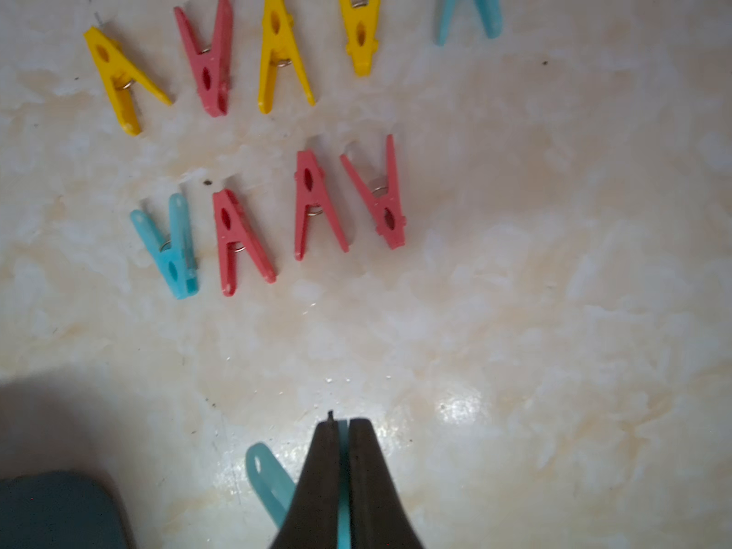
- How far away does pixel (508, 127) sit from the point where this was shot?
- I'd say 17.4 centimeters.
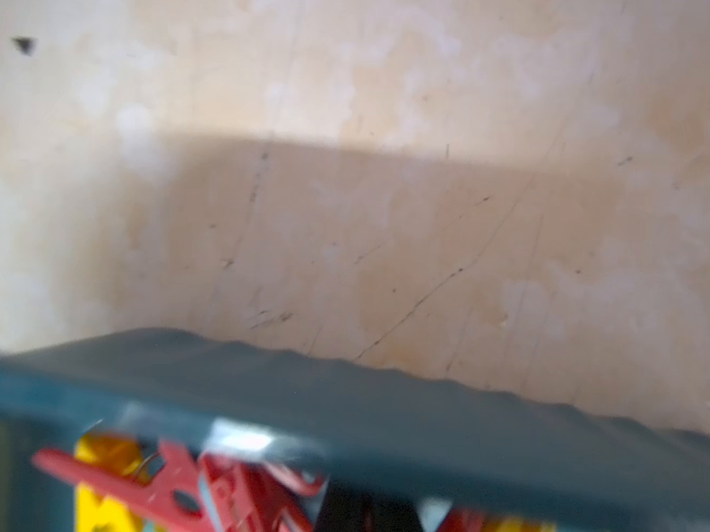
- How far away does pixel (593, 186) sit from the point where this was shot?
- I'd say 10.3 centimeters.
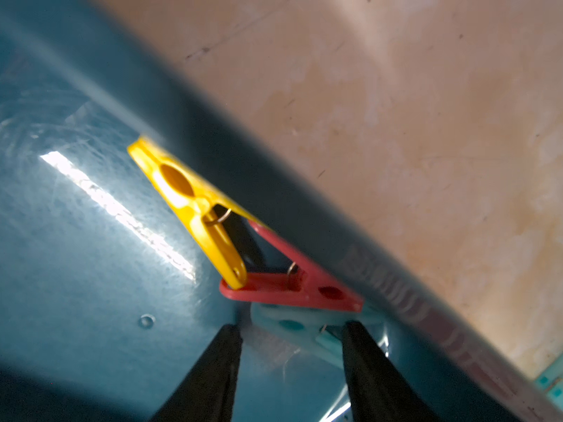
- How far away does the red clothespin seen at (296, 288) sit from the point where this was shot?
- I'd say 9.1 centimeters.
